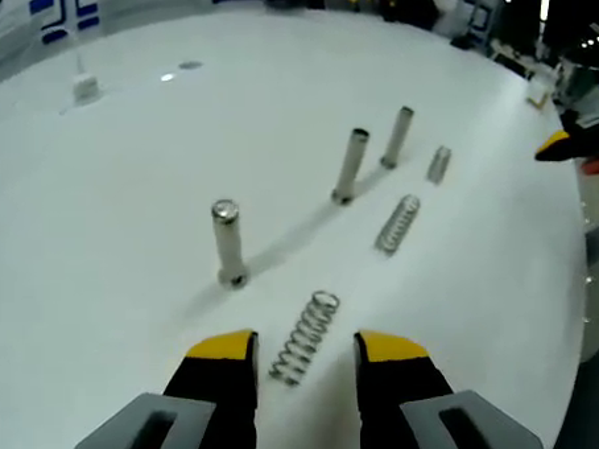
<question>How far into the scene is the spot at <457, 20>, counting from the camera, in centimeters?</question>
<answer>about 154.3 centimeters</answer>
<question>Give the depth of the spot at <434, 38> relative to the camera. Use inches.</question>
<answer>about 41.8 inches</answer>
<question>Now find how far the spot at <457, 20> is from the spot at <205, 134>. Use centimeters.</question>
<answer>about 243.4 centimeters</answer>
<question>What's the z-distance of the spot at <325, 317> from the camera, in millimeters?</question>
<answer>about 147 millimeters</answer>
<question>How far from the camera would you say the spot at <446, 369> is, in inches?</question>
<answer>about 5.1 inches</answer>
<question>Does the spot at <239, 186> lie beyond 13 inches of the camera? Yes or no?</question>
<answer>no</answer>
